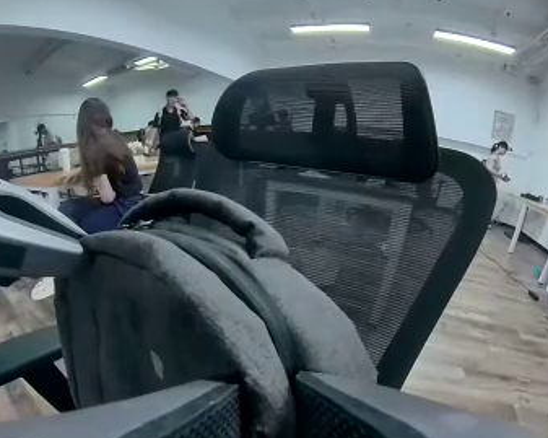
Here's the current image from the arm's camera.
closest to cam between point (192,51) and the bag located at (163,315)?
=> the bag located at (163,315)
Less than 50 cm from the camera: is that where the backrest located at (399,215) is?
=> yes
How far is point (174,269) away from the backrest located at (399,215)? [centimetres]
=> 31.8 cm
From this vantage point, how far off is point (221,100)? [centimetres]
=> 40.7 cm
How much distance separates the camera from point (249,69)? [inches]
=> 199.2 in
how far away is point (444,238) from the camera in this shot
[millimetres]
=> 306 mm
